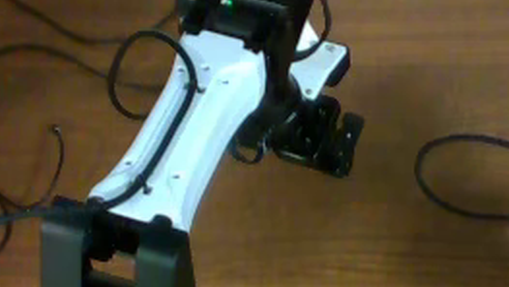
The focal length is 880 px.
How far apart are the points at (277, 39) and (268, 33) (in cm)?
2.2
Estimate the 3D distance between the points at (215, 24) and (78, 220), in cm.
19.8
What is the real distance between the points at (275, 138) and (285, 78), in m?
0.116
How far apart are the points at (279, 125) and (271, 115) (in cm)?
2.0
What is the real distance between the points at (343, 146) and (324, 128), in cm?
2.7
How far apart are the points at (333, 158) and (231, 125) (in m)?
0.204
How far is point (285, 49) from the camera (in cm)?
69.1
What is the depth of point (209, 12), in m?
0.669
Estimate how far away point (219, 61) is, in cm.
64.1
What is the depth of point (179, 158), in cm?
59.0
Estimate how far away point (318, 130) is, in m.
0.830
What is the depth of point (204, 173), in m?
0.617
